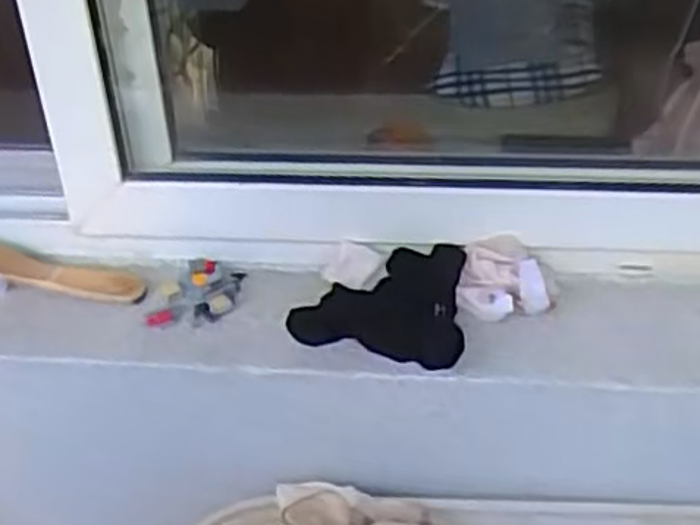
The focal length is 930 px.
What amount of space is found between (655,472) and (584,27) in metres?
1.375

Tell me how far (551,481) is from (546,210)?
0.244 meters

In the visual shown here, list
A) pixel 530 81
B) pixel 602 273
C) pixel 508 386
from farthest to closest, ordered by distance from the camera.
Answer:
pixel 530 81 → pixel 602 273 → pixel 508 386

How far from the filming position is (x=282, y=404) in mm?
831

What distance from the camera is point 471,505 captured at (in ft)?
2.781

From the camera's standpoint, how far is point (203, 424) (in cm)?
86.8

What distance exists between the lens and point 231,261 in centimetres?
90.1

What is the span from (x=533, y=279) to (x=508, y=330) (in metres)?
0.054

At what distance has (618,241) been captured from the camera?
0.843m

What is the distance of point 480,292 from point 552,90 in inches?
50.50

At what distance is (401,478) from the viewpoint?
2.817 feet

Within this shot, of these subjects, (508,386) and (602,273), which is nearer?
(508,386)

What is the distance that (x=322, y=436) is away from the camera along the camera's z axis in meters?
0.845

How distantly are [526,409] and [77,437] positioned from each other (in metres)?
0.435

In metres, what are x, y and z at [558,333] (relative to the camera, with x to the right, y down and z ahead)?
(0.185, 0.063, 0.823)

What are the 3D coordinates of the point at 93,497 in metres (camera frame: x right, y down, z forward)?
(-0.263, 0.241, 0.952)

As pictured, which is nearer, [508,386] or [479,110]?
[508,386]

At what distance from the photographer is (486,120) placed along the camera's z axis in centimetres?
205.3

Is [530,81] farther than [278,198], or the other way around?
[530,81]

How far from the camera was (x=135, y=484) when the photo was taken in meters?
0.935

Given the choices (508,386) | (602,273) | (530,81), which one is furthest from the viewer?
(530,81)

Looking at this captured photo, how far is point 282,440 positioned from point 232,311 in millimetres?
129

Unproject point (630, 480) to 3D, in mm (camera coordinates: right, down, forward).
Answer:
(249, 193, 820)
